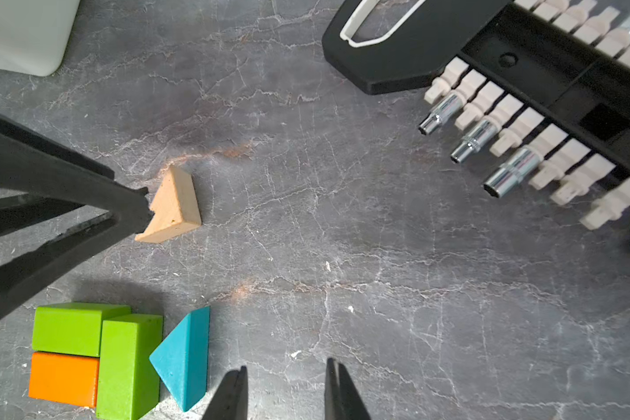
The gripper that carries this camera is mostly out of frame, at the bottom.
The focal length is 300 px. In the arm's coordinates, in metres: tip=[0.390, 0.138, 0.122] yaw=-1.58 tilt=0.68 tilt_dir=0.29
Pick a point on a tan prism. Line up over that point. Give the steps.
Tan prism: pixel (174, 209)
Going straight down, the gripper lands at: (322, 339)
Gap right in the image: about -0.101 m
Gap up in the image: about 0.082 m
Image right, in the arm's axes = (cos(yaw), sin(yaw)) = (cos(-1.58), sin(-1.58)) = (-0.009, -1.000)
Image up, in the arm's axes = (-sin(yaw), cos(yaw)) = (1.000, -0.009)
Move = gap right * image right + gap up * image up = -0.101 * (-0.009, -1.000) + 0.082 * (1.000, -0.009) = (0.083, 0.100) m
Goal = tip + move = (0.390, 0.138) + (0.083, 0.100) = (0.473, 0.238) m
Length of the move = sqrt(0.083^2 + 0.100^2) = 0.130 m
Lined up to begin with (within 0.02 m)? 0.130 >= 0.02, so no
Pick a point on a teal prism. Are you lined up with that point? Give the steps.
Teal prism: pixel (182, 360)
Going straight down, the gripper lands at: (322, 339)
Gap right in the image: about -0.088 m
Gap up in the image: about -0.012 m
Image right, in the arm's axes = (cos(yaw), sin(yaw)) = (cos(-1.58), sin(-1.58)) = (-0.009, -1.000)
Image up, in the arm's axes = (-sin(yaw), cos(yaw)) = (1.000, -0.009)
Move = gap right * image right + gap up * image up = -0.088 * (-0.009, -1.000) + (-0.012) * (1.000, -0.009) = (-0.011, 0.088) m
Goal = tip + move = (0.390, 0.138) + (-0.011, 0.088) = (0.379, 0.226) m
Length of the move = sqrt((-0.011)^2 + 0.088^2) = 0.089 m
Lined up (within 0.02 m)? 0.089 >= 0.02, so no
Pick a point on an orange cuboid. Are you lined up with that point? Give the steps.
Orange cuboid: pixel (62, 378)
Going straight down, the gripper lands at: (322, 339)
Gap right in the image: about -0.185 m
Gap up in the image: about -0.030 m
Image right, in the arm's axes = (cos(yaw), sin(yaw)) = (cos(-1.58), sin(-1.58)) = (-0.009, -1.000)
Image up, in the arm's axes = (-sin(yaw), cos(yaw)) = (1.000, -0.009)
Move = gap right * image right + gap up * image up = -0.185 * (-0.009, -1.000) + (-0.030) * (1.000, -0.009) = (-0.028, 0.185) m
Goal = tip + move = (0.390, 0.138) + (-0.028, 0.185) = (0.362, 0.323) m
Length of the move = sqrt((-0.028)^2 + 0.185^2) = 0.187 m
Lined up (within 0.02 m)? 0.187 >= 0.02, so no
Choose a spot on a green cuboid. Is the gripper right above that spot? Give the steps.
Green cuboid: pixel (129, 367)
Going straight down, the gripper lands at: (322, 339)
Gap right in the image: about -0.129 m
Gap up in the image: about -0.019 m
Image right, in the arm's axes = (cos(yaw), sin(yaw)) = (cos(-1.58), sin(-1.58)) = (-0.009, -1.000)
Image up, in the arm's axes = (-sin(yaw), cos(yaw)) = (1.000, -0.009)
Move = gap right * image right + gap up * image up = -0.129 * (-0.009, -1.000) + (-0.019) * (1.000, -0.009) = (-0.018, 0.129) m
Goal = tip + move = (0.390, 0.138) + (-0.018, 0.129) = (0.372, 0.267) m
Length of the move = sqrt((-0.018)^2 + 0.129^2) = 0.130 m
Lined up (within 0.02 m)? 0.130 >= 0.02, so no
